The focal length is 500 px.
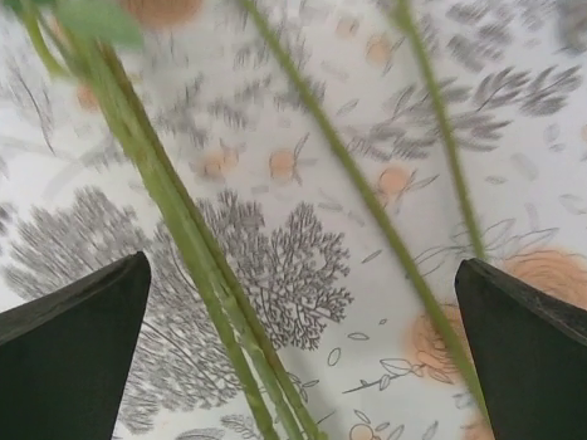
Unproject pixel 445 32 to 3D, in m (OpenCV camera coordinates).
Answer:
(0.069, -0.086, 0.221)

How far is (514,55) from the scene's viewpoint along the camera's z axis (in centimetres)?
21.6

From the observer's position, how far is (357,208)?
0.207 meters

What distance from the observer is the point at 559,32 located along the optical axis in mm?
217

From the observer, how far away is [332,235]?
0.672ft

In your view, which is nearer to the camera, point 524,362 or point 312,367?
point 524,362

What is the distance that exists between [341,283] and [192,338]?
63 mm

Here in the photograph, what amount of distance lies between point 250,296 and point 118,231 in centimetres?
6.3

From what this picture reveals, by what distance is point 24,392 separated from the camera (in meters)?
0.087

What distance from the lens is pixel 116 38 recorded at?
0.162 m

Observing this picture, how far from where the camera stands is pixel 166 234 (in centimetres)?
21.0

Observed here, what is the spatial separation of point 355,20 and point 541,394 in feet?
0.596

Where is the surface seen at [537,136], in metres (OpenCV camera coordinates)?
(0.105, -0.036, 0.207)

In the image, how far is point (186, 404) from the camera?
195 mm

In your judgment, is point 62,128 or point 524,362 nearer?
point 524,362

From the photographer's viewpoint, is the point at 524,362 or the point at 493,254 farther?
the point at 493,254

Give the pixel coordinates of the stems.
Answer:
(204, 270)

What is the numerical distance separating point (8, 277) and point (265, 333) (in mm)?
112
